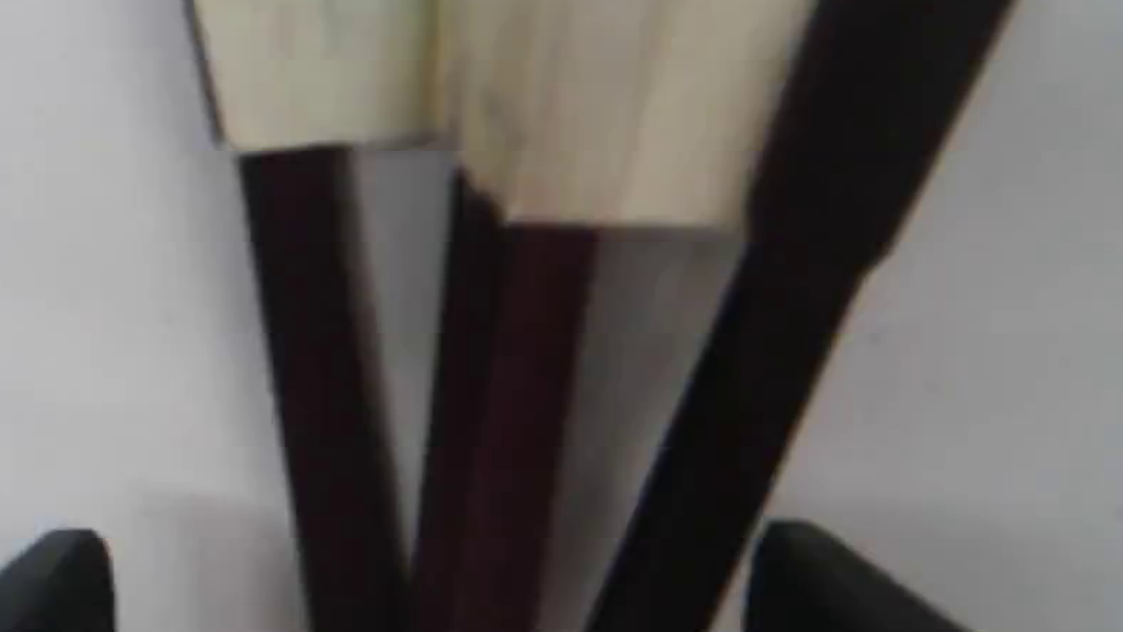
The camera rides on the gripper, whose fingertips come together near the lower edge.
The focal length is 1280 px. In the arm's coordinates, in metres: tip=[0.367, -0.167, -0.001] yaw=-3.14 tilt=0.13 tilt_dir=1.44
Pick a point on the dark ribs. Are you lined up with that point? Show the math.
Dark ribs: pixel (494, 474)
Where the gripper would land: (424, 626)
Error right in the picture: about 0.005 m
Error up in the picture: about 0.019 m
Picture right, in the arm's axes = (cos(yaw), sin(yaw)) = (cos(-3.14), sin(-3.14)) = (-1.000, -0.002)
Picture up, in the arm's axes = (-sin(yaw), cos(yaw)) = (0.002, -1.000)
Move = error right * picture right + error up * picture up = 0.005 * (-1.000, -0.002) + 0.019 * (0.002, -1.000) = (-0.005, -0.019) m
Goal = tip + move = (0.367, -0.167) + (-0.005, -0.019) = (0.362, -0.186) m
Distance to move = sqrt((-0.005)^2 + (-0.019)^2) = 0.01965 m
Lined up (within 0.02 m)? 0.01965 < 0.02, so yes
